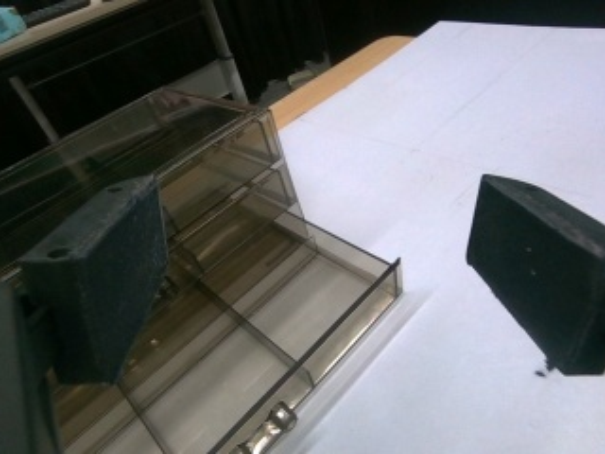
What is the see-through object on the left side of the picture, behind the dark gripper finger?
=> It is a smoky, transparent plastic organizer with drawers.
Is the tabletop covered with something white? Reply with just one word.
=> Yes
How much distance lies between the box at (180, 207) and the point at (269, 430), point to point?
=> 12.0 cm
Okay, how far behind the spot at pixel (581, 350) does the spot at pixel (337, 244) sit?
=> 18.3 cm
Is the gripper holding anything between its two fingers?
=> No, it isn't gripping anything.
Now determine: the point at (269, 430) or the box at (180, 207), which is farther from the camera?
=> The box
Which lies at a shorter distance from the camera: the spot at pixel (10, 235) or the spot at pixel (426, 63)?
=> The spot at pixel (10, 235)
